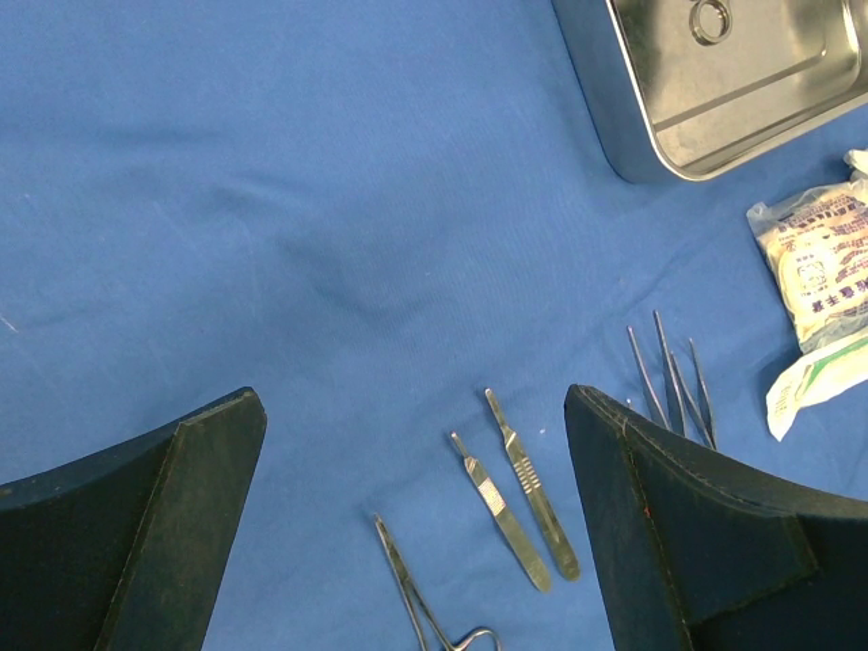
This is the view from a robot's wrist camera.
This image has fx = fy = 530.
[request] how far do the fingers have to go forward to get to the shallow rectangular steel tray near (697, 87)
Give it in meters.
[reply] 0.233
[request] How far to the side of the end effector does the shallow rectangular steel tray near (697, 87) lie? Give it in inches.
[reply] right by 6.5
